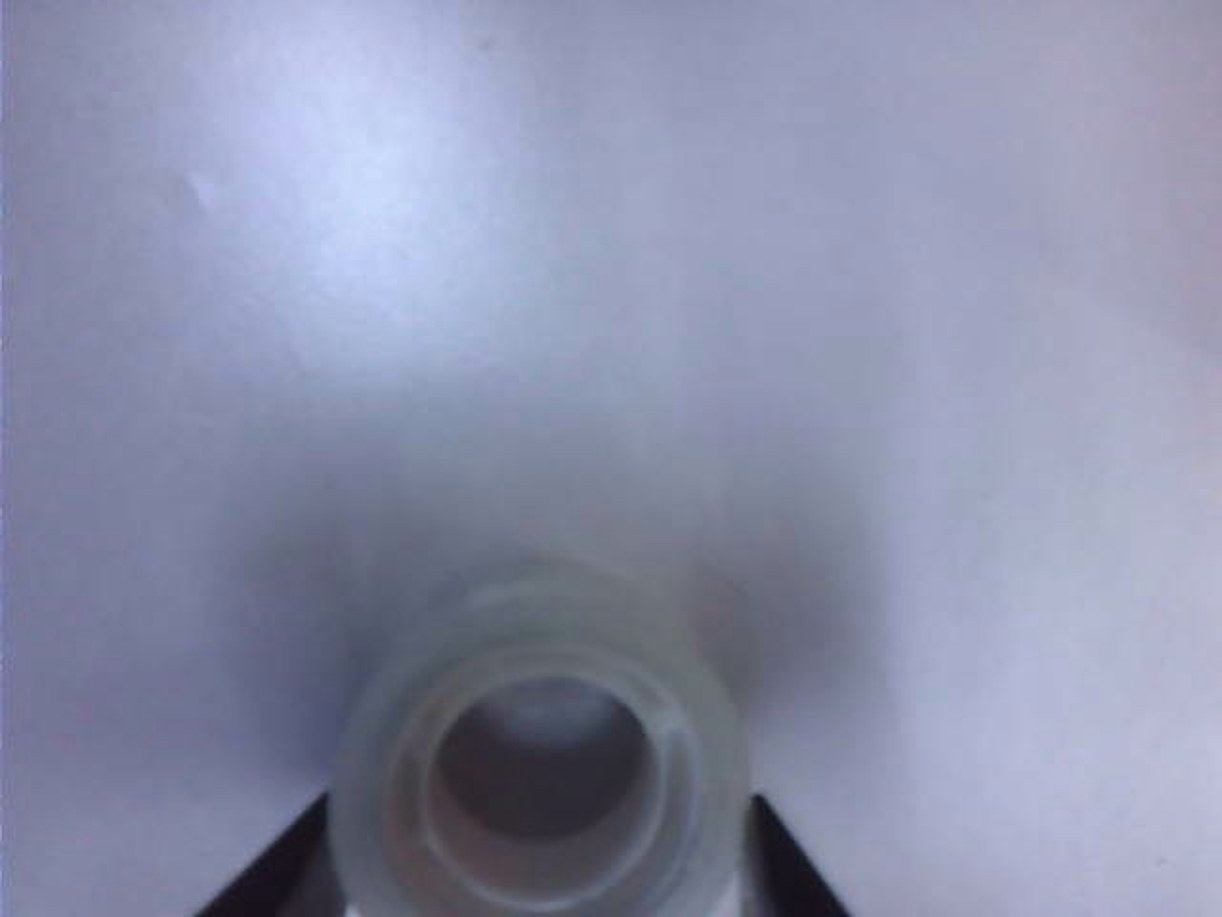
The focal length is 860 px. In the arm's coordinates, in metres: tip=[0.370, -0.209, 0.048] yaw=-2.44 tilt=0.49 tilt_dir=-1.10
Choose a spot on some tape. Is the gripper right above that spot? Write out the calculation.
Tape: at (541, 765)
Going straight down, the gripper lands at: (539, 763)
Error right in the picture ≈ 0.000 m
Error up in the picture ≈ 0.000 m
Picture right, in the arm's axes = (cos(yaw), sin(yaw)) = (cos(-2.44), sin(-2.44)) = (-0.764, -0.645)
Picture up, in the arm's axes = (-sin(yaw), cos(yaw)) = (0.645, -0.764)
Move = error right × picture right + error up × picture up = 0.000 × (-0.764, -0.645) + 0.000 × (0.645, -0.764) = (0.000, 0.000) m
Target = tip + move = (0.370, -0.209) + (0.000, 0.000) = (0.370, -0.209) m
Length of the move = √(0.000² + 0.000²) = 0.000 m
Lined up (within 0.02 m)? 0.000 < 0.02, so yes
